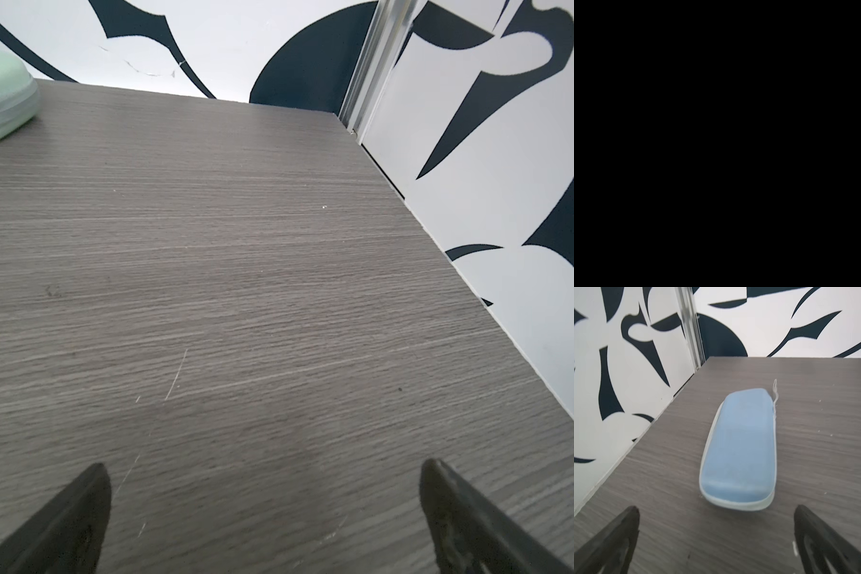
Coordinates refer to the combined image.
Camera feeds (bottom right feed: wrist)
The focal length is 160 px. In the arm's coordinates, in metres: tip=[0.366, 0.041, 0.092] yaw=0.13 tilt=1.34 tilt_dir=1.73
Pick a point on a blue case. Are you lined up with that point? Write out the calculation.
Blue case: at (740, 448)
Spot straight below the gripper: (721, 558)
Offset right in the picture ≈ 0.030 m
Offset up in the picture ≈ 0.080 m
Picture right, in the arm's axes = (cos(yaw), sin(yaw)) = (cos(0.13), sin(0.13)) = (0.992, 0.130)
Picture up, in the arm's axes = (-sin(yaw), cos(yaw)) = (-0.130, 0.992)
Move = offset right * picture right + offset up * picture up = 0.030 * (0.992, 0.130) + 0.080 * (-0.130, 0.992) = (0.019, 0.083) m
Target = tip + move = (0.366, 0.041) + (0.019, 0.083) = (0.385, 0.124) m
Length of the move = sqrt(0.019^2 + 0.083^2) = 0.085 m
Lined up (within 0.02 m)? 0.085 >= 0.02, so no
